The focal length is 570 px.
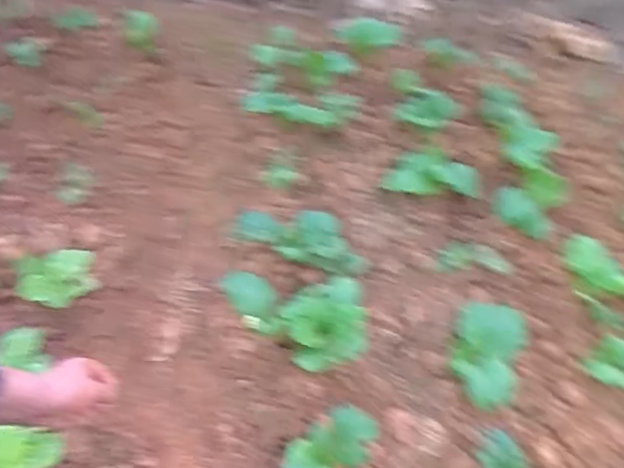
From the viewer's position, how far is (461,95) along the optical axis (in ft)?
6.15

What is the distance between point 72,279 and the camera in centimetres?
139.5

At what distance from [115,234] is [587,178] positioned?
1.39 metres

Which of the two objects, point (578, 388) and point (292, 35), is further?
point (292, 35)

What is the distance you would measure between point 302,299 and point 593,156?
105.3cm

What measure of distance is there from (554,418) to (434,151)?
77.8 centimetres

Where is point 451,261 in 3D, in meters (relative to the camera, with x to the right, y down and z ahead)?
(0.368, 0.073, 1.493)

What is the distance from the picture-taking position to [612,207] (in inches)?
67.83

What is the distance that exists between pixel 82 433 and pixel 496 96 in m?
1.54

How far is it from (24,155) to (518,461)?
149.9 centimetres

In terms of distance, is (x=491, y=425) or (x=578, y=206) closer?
(x=491, y=425)

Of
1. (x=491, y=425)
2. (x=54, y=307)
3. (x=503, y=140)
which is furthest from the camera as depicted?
(x=503, y=140)

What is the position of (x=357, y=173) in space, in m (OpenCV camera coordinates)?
(0.135, -0.181, 1.691)

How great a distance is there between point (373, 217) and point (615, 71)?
1.34 metres

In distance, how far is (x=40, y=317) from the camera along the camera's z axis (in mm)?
1337

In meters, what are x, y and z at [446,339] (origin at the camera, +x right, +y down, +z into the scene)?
(0.319, 0.250, 1.343)

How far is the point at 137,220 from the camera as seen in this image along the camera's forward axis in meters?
1.69

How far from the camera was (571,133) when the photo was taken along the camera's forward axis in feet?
6.13

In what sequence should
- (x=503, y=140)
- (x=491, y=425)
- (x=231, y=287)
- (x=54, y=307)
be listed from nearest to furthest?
(x=491, y=425) → (x=54, y=307) → (x=231, y=287) → (x=503, y=140)

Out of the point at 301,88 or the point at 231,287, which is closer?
the point at 231,287

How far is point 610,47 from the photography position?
2.10 m

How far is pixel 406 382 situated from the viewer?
1.32 metres

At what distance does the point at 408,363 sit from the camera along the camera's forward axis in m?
1.34
